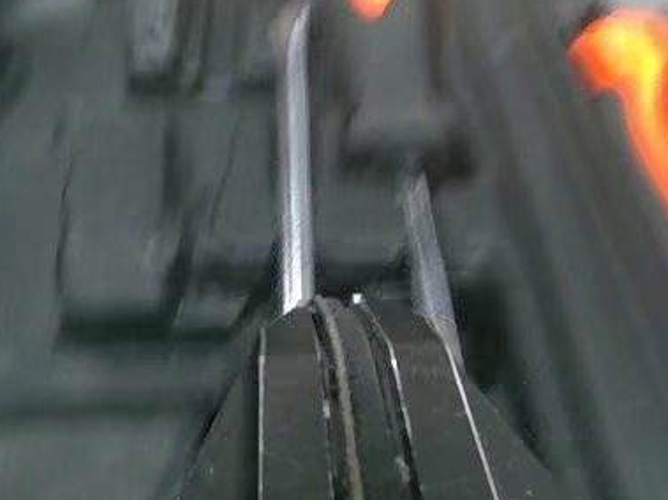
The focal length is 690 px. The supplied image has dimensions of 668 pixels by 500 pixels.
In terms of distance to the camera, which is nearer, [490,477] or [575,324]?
[490,477]

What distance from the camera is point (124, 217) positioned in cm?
13.3

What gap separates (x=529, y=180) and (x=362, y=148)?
34 millimetres

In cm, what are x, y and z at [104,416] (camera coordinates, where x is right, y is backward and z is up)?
(-3.5, -10.4, -2.6)

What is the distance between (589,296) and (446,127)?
0.048 m

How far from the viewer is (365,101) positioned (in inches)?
5.76

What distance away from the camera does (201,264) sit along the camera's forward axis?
0.129 metres

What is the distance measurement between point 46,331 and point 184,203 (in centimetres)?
3.6

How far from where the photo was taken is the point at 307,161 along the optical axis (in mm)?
142

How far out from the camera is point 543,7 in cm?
16.4

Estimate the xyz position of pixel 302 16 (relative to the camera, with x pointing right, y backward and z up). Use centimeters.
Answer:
(-0.8, -17.6, 6.0)

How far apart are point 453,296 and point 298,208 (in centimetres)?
3.4

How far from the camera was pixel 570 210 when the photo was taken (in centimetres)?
12.6

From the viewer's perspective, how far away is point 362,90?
5.85 inches

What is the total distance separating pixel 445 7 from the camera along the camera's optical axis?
0.558ft

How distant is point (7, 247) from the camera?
0.143 m

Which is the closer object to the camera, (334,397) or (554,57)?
(334,397)

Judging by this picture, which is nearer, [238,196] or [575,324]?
[575,324]

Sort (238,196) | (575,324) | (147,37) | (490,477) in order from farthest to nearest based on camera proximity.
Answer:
(147,37) → (238,196) → (575,324) → (490,477)

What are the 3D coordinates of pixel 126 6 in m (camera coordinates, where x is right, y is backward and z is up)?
(-0.061, -0.197, 0.071)

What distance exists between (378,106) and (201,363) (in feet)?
0.211

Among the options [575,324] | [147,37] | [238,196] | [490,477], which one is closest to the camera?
[490,477]

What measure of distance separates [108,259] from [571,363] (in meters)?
0.083
